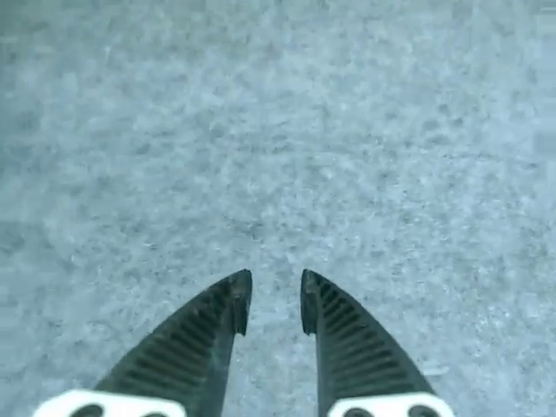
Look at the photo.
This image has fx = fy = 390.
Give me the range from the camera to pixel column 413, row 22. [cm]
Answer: about 21.7 centimeters
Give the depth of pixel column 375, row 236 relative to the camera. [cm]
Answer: about 19.9 centimeters
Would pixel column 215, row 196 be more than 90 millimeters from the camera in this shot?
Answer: yes
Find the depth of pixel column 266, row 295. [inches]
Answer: about 7.3 inches
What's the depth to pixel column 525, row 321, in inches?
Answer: about 8.0 inches
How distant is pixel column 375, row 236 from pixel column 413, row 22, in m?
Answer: about 0.121 meters
